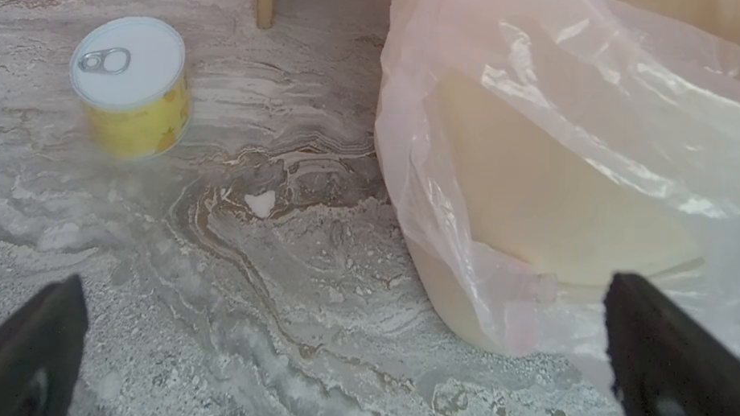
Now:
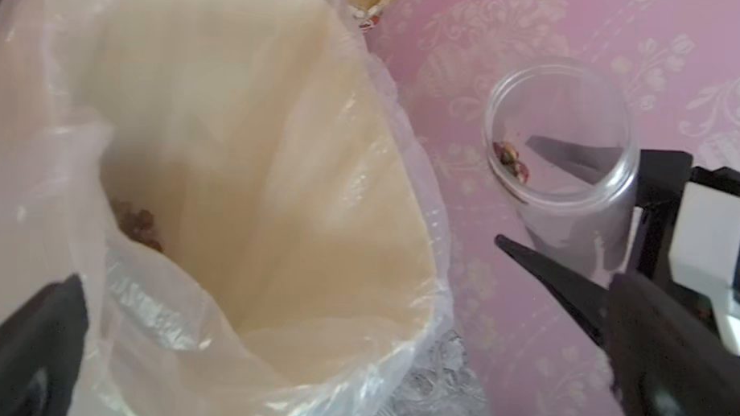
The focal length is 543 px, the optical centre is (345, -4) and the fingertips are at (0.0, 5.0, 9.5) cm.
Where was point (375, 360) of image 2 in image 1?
out of view
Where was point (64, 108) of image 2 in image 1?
out of view
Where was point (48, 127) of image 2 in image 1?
out of view
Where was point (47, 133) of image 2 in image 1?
out of view
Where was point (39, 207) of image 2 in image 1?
out of view
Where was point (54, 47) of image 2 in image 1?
out of view
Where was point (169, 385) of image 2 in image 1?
[713, 75]
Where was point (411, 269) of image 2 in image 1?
out of view
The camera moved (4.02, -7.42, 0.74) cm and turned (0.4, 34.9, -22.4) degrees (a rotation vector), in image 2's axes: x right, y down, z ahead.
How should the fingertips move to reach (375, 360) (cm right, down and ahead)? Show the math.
Same point in image 1: out of view, so can't triangulate
Depth by eye ≈ 22.5 cm
Right of the camera ≈ 1.2 cm
Down from the camera ≈ 14.1 cm
From the fingertips = (right, down, depth) − fingertips = (1.2, 14.1, 22.5) − (0.0, 5.0, 9.5) = (1.2, 9.1, 13.0) cm
Would the fingertips close on that exact spot? no
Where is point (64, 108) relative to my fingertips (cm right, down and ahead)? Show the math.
Same point in image 1: out of view, so can't triangulate
Depth by eye ≈ 18.4 cm
Right of the camera ≈ -9.5 cm
Down from the camera ≈ 3.5 cm
From the fingertips = (right, down, depth) − fingertips = (-9.5, 3.5, 18.4) − (0.0, 5.0, 9.5) = (-9.5, -1.5, 8.9) cm
Would the fingertips close on that exact spot? no
